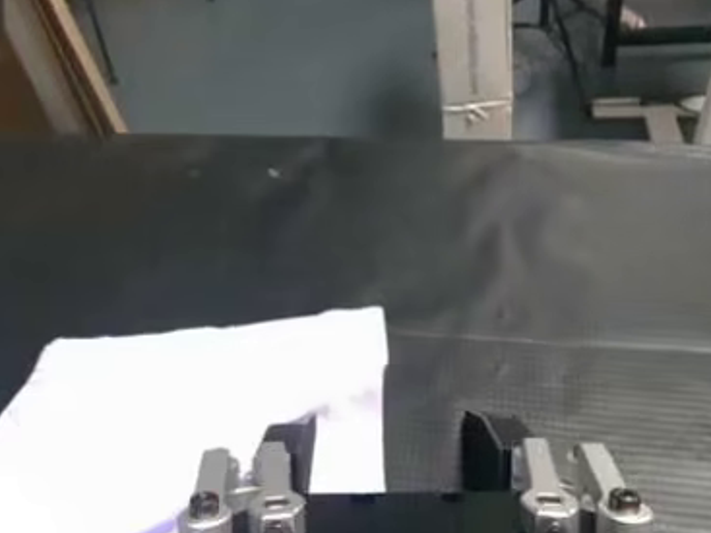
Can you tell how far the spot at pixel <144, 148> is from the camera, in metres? The spot at pixel <144, 148> sits about 0.406 metres away.
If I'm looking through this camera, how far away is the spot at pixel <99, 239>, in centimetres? Depth: 34.3 centimetres.
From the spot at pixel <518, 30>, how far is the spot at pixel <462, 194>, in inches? Roughly 83.1 inches in a straight line.
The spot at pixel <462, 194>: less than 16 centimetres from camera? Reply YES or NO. NO
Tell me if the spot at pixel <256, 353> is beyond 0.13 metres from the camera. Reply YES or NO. YES
